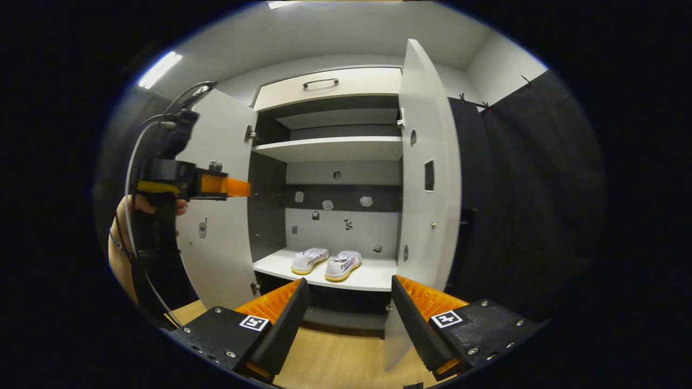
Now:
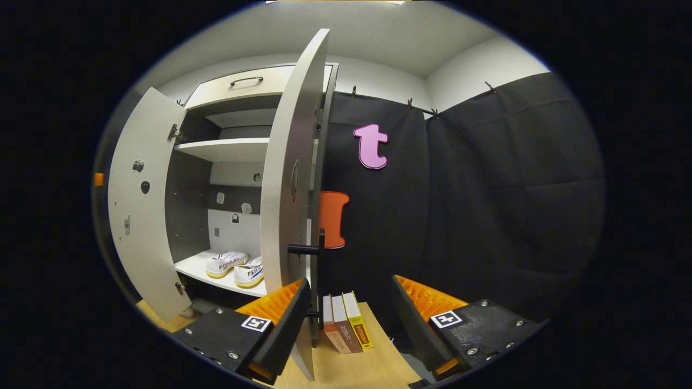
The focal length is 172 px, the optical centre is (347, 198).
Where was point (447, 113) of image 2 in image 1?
[498, 106]
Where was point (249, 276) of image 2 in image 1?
[342, 269]
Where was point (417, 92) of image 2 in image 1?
[462, 85]
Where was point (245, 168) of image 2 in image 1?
[323, 167]
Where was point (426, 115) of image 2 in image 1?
[479, 109]
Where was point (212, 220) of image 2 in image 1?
[289, 218]
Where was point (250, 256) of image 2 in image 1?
[331, 251]
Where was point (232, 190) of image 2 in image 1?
[310, 189]
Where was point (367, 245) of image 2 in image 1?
hidden
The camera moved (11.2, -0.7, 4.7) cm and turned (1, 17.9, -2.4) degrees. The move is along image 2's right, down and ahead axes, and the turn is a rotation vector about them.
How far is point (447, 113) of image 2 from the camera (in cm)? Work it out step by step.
Same point in image 1: (498, 106)
Lens distortion: too large to triangulate
Estimated depth ≈ 75.7 cm
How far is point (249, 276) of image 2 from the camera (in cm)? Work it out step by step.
Same point in image 1: (342, 269)
Lens distortion: too large to triangulate
Estimated depth ≈ 37.9 cm
